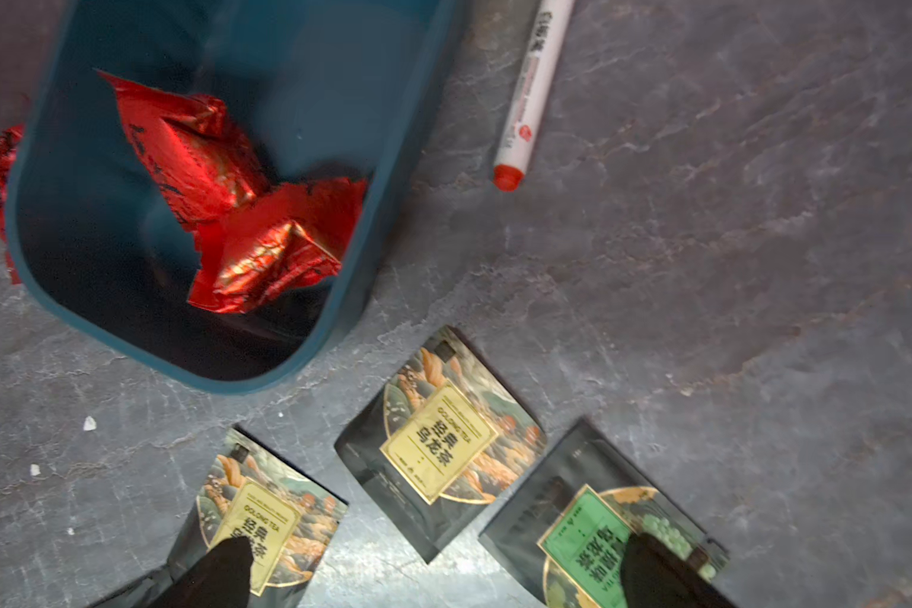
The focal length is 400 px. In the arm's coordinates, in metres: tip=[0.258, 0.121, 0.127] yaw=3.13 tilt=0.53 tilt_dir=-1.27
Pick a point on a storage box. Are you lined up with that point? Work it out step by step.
Storage box: at (299, 78)
Going straight down, the gripper lands at: (471, 447)
Offset right in the image ≈ -0.097 m
Offset up in the image ≈ 0.189 m
Image right, in the arm's axes = (cos(yaw), sin(yaw)) = (cos(3.13), sin(3.13)) = (-1.000, 0.012)
Image up, in the arm's axes = (-sin(yaw), cos(yaw)) = (-0.012, -1.000)
Move = offset right × image right + offset up × image up = -0.097 × (-1.000, 0.012) + 0.189 × (-0.012, -1.000) = (0.095, -0.190) m
Target = tip + move = (0.258, 0.121) + (0.095, -0.190) = (0.353, -0.069) m
Length of the move = √(0.095² + (-0.190)²) = 0.212 m
Lined up (within 0.02 m)? 0.212 ≥ 0.02, so no
